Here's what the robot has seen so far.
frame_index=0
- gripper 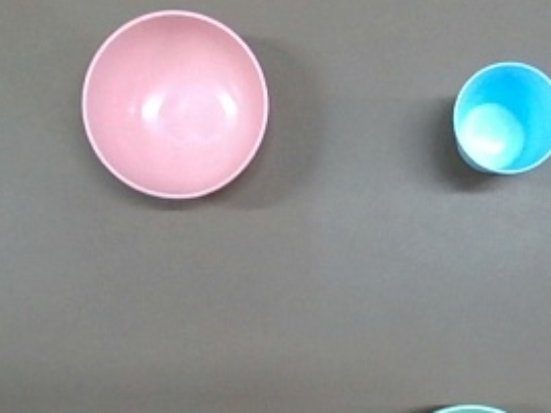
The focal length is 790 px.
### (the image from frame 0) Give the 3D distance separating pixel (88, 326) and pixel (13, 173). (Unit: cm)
13

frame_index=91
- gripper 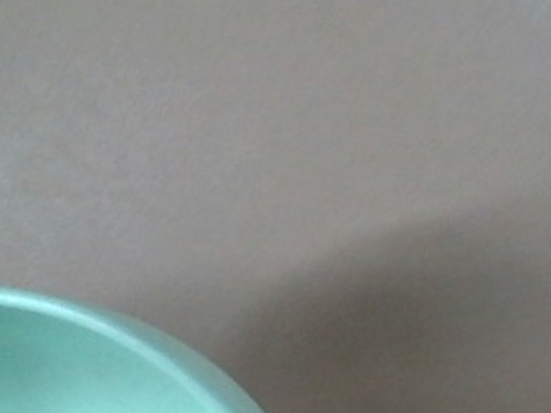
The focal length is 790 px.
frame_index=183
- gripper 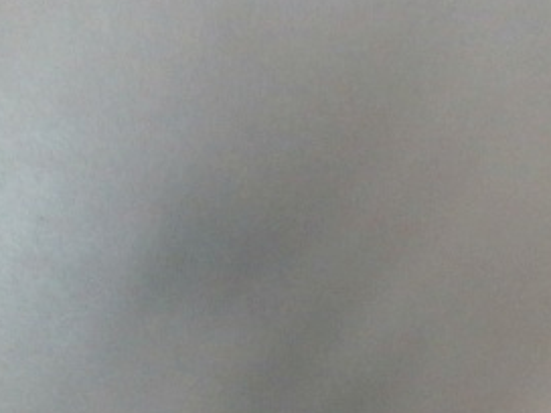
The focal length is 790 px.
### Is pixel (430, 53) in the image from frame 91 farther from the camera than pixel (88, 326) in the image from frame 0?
no

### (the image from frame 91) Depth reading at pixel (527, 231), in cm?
24

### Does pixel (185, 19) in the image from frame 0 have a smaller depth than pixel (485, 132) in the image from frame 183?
no

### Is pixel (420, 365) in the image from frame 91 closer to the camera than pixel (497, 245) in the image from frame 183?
yes

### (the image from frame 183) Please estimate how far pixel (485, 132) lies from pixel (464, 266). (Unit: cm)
6

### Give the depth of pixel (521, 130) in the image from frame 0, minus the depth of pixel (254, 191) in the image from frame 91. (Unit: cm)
34

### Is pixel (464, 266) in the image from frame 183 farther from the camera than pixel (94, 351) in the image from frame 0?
no

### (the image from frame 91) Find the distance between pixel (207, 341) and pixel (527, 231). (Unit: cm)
12

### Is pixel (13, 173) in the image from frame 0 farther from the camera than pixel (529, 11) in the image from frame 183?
yes

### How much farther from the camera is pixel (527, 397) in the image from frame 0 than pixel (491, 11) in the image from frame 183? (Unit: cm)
29

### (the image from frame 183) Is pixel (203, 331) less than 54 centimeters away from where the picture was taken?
yes

